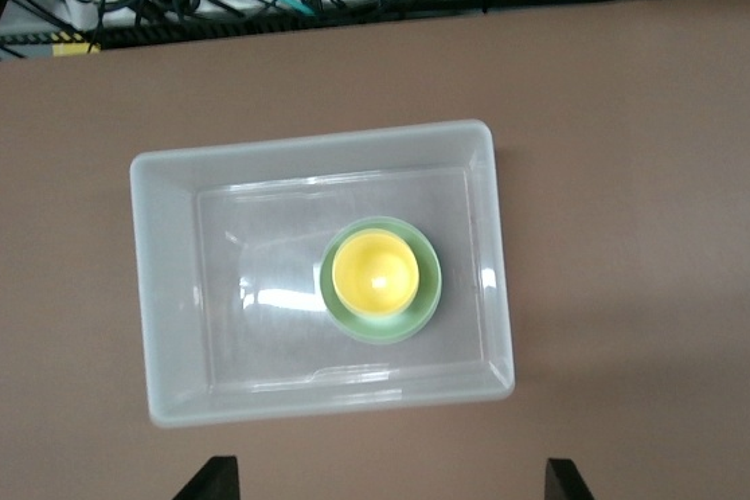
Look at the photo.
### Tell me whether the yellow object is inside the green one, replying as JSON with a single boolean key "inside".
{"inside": true}

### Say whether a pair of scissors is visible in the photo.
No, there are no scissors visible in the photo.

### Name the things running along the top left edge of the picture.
They are cables, mostly dark ones.

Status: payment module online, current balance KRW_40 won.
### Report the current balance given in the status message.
The current balance is KRW_40 won.

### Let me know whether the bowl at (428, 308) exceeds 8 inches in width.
No

